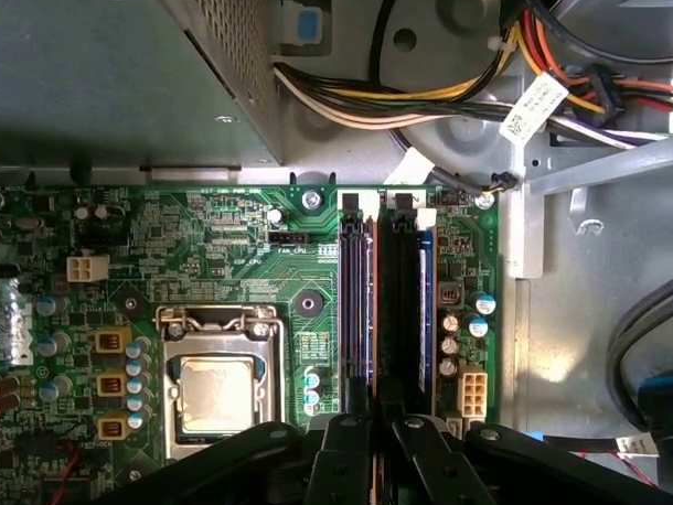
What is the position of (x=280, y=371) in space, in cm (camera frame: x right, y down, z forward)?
(-2.3, 5.0, 18.2)

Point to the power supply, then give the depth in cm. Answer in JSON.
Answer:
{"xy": [95, 78], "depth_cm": 8.5}

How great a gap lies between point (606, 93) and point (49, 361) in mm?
250

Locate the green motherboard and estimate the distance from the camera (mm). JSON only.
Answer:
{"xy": [204, 243], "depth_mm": 183}

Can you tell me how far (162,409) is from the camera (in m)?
0.181

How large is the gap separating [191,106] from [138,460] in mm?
157

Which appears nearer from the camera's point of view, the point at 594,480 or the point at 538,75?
the point at 594,480

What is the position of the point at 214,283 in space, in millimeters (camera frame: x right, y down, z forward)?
(-51, 13, 183)

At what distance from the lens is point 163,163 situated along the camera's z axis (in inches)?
7.16

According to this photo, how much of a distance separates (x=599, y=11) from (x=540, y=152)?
62 mm

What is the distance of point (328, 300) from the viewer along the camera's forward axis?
184mm

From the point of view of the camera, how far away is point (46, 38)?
68 mm

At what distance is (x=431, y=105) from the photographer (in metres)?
0.181

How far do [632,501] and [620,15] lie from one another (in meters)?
0.137

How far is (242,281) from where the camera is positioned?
0.601ft

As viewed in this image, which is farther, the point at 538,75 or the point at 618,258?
the point at 618,258

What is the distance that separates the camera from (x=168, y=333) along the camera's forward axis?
0.597ft

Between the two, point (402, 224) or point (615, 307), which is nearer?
point (402, 224)

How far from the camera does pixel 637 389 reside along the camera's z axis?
20.2 centimetres
